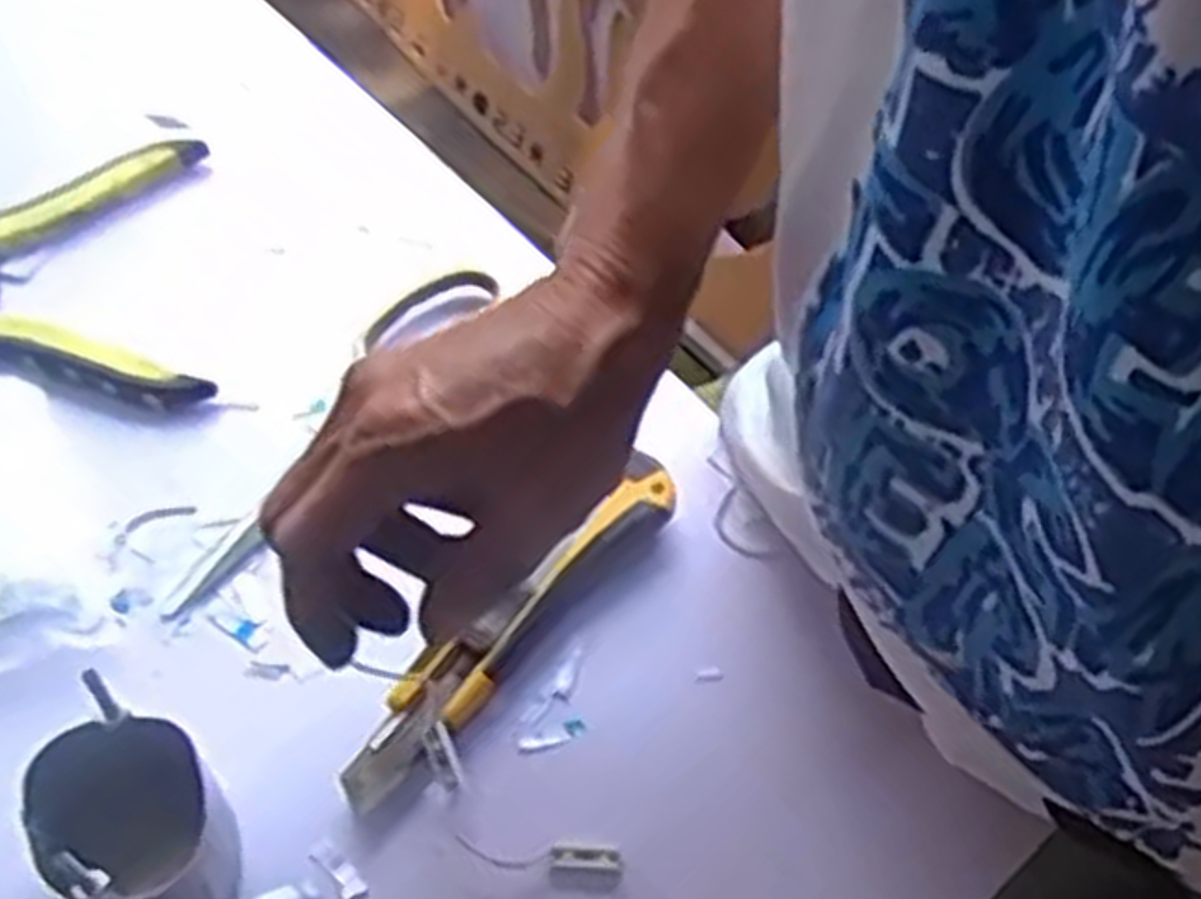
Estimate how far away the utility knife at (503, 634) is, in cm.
51.1
